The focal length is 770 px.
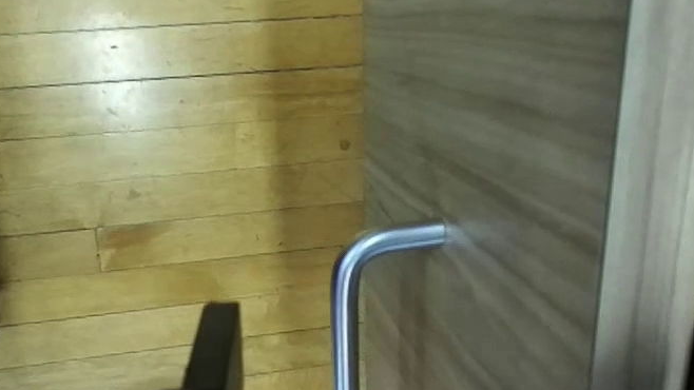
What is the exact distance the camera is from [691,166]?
0.135 m

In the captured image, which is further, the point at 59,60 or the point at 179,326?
the point at 179,326

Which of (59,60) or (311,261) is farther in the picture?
(311,261)

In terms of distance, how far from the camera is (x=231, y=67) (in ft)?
2.991

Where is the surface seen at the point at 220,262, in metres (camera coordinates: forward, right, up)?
(0.972, -0.161, -0.087)

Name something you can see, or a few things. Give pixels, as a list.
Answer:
- metal handle [346,345]

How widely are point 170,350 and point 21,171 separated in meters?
0.293

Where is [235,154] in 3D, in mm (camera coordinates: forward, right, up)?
(940, -136, 49)

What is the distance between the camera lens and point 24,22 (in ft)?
2.752

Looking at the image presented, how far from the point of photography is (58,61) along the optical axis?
2.816 ft

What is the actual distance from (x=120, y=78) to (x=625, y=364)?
32.12 inches

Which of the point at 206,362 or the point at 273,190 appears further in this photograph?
the point at 273,190

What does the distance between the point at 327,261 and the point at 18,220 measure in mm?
385

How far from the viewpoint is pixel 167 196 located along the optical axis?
36.64 inches

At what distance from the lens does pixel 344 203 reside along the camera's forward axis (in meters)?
0.996

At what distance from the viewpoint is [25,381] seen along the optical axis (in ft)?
3.099

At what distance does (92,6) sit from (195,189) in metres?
0.237

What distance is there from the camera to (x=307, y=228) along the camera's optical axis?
3.254ft
